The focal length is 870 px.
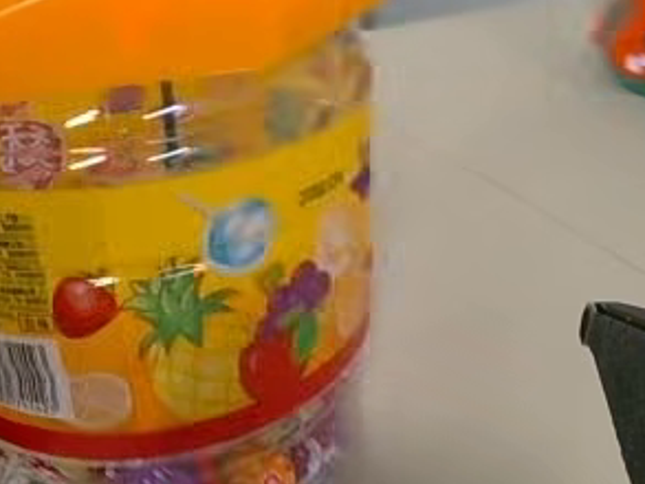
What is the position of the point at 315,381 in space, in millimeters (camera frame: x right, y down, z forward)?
(-2, 37, 230)

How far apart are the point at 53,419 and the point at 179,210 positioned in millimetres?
66

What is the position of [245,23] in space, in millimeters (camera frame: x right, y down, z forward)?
(-16, -45, 179)

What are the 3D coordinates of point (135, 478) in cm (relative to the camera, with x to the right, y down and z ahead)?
(-5.0, 6.3, 22.6)

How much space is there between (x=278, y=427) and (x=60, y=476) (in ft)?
0.197

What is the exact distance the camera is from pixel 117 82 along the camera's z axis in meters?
0.174

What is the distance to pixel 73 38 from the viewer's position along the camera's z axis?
0.169 metres

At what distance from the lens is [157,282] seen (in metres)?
0.194

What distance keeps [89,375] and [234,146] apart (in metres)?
0.065

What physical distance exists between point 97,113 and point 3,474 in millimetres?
115

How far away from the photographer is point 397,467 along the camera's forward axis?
321mm

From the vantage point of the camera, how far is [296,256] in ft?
0.681

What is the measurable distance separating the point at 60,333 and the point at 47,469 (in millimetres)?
52

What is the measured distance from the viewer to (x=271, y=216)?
199 mm

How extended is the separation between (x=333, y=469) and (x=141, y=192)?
12.0 cm

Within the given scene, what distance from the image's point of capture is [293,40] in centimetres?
18.7

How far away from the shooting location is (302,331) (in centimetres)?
21.9

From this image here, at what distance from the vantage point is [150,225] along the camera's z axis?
0.187m
